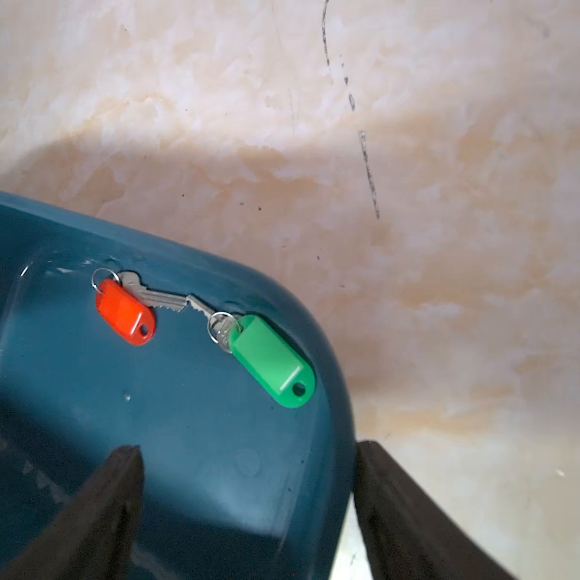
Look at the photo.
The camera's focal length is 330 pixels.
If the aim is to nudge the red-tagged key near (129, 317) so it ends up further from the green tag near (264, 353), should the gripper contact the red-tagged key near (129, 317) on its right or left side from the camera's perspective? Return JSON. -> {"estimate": "right"}
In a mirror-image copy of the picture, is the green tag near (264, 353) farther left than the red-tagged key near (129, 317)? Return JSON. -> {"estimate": "yes"}
